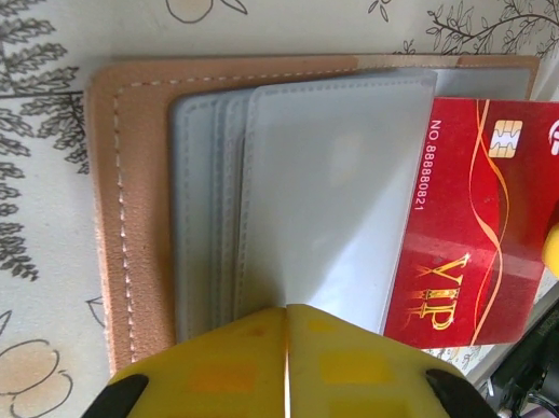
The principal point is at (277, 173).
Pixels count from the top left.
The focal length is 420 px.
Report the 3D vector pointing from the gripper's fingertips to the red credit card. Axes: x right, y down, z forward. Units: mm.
(59, -38, 20)
